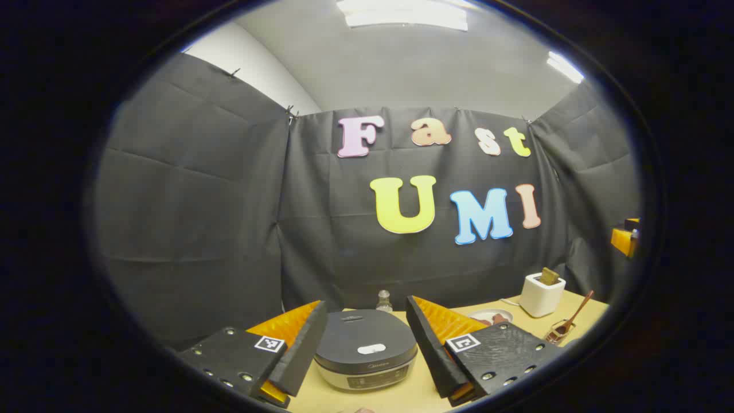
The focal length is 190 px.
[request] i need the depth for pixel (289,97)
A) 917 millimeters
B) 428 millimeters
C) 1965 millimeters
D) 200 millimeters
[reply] C
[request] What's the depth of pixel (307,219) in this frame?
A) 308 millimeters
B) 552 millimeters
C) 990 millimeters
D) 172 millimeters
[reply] C
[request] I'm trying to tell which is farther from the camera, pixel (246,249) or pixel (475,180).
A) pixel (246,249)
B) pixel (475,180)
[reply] B
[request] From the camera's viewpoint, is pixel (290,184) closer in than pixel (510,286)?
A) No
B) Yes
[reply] A
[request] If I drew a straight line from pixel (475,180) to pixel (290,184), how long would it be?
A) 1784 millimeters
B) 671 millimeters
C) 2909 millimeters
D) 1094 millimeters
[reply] D
